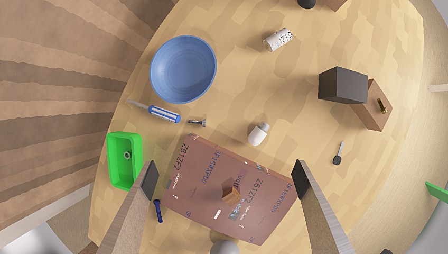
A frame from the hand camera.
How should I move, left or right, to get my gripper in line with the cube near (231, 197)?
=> Right
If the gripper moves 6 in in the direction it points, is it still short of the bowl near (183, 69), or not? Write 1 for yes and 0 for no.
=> 1
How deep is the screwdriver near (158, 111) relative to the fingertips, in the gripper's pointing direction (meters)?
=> About 0.181 m
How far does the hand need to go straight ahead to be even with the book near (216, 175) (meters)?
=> About 0.105 m
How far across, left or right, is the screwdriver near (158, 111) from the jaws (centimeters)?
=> 12.1 cm to the left
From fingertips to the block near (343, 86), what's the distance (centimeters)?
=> About 22.8 cm
